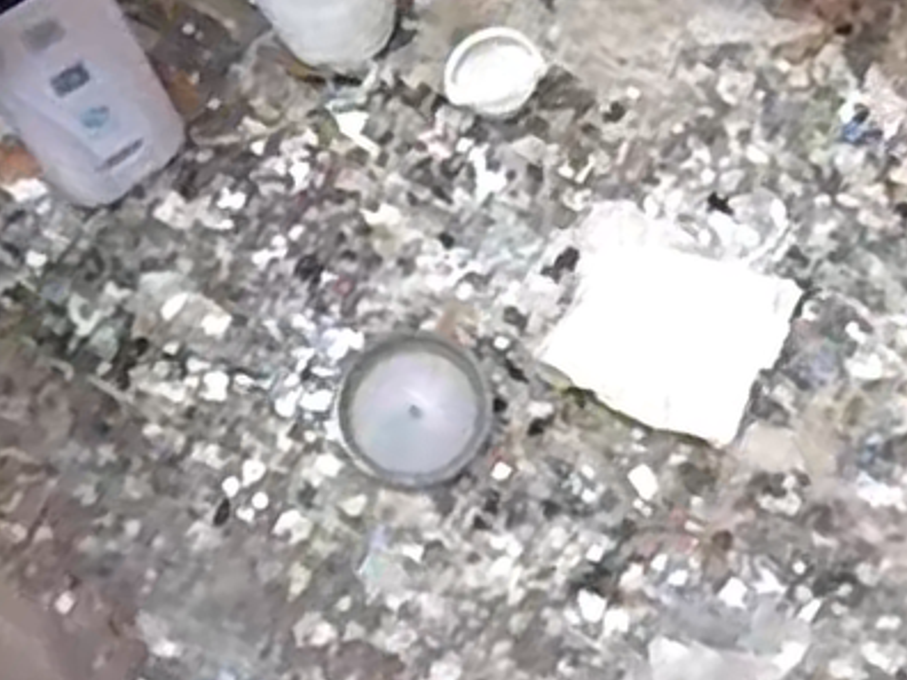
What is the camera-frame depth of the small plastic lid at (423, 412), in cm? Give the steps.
Opposite edges: (413, 333), (413, 490)
Real size parallel to the image plane ≈ 6.3 cm
Size in the image = 490 - 333 = 157 px
Focal length ≈ 1400 px
Distance = focal length · real size / size in the image = 1400 · 6.3 / 157 = 56.2 cm
